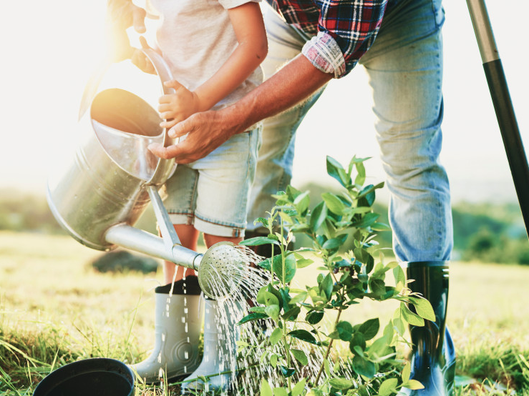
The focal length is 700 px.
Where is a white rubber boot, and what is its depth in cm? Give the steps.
Pixel: (174, 332)
Edges: (161, 379), (189, 276)
Apparent span = sqrt((189 - 161)^2 + (379 - 276)^2) = 107 px
Real span: about 24.8 cm
Distance = focal length * real span / apparent span = 700 * 24.8 / 107 = 162.2 cm
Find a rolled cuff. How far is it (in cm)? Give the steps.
Pixel: (325, 54)
Edges: (311, 38), (343, 74)
Apparent span = sqrt((343 - 311)^2 + (74 - 38)^2) = 48 px
Real span: about 9.7 cm
Distance = focal length * real span / apparent span = 700 * 9.7 / 48 = 141.5 cm
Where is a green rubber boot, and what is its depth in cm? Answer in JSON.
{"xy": [429, 345], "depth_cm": 151.4}
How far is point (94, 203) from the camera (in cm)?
147.7
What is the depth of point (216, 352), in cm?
156.0
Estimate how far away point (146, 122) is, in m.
1.573
